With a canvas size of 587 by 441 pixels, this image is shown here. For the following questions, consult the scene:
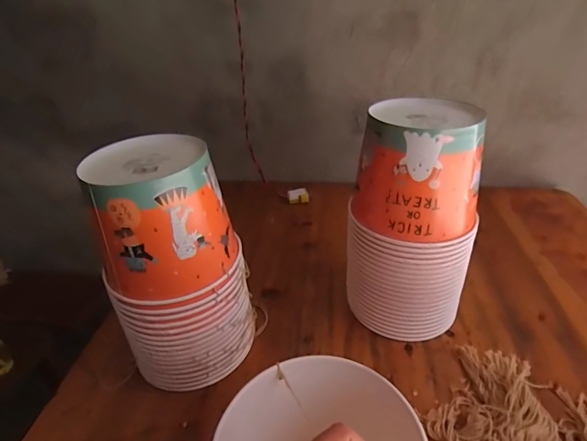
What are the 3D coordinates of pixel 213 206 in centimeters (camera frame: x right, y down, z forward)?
(-8.5, -1.5, 40.8)

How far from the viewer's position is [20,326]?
2.839 feet

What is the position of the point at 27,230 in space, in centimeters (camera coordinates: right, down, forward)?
(-95.1, 3.5, 137.3)

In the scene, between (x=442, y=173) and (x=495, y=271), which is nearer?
(x=442, y=173)

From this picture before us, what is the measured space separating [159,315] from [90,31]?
85.0 cm

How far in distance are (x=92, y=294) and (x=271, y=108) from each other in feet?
1.99

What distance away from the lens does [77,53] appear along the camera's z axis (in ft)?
3.10

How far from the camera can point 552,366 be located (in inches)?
18.90

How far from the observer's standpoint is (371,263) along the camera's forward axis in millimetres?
519

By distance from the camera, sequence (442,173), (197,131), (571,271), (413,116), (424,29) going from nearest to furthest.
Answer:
(442,173), (413,116), (571,271), (424,29), (197,131)

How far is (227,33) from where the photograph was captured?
79.0cm

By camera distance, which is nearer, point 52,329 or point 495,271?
point 495,271

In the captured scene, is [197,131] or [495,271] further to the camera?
[197,131]

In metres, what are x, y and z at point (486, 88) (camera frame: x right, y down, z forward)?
(0.393, -0.270, 0.782)

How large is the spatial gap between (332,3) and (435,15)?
0.20 m

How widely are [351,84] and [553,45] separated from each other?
38.2cm

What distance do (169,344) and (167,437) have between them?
0.359ft

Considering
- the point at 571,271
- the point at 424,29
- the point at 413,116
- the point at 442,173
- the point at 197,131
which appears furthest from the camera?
the point at 197,131

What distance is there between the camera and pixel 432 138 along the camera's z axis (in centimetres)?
39.6

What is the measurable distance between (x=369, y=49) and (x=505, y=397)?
0.65 m

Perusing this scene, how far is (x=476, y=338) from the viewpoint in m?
0.52

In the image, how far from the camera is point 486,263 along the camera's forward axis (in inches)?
25.65

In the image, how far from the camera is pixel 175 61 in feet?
2.52
